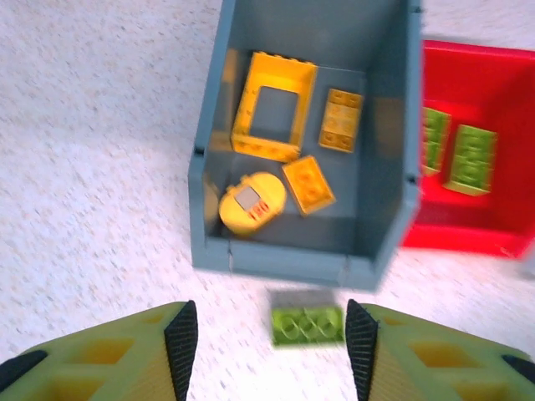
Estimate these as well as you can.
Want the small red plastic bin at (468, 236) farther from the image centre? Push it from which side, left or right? left
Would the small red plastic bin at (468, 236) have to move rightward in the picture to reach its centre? no
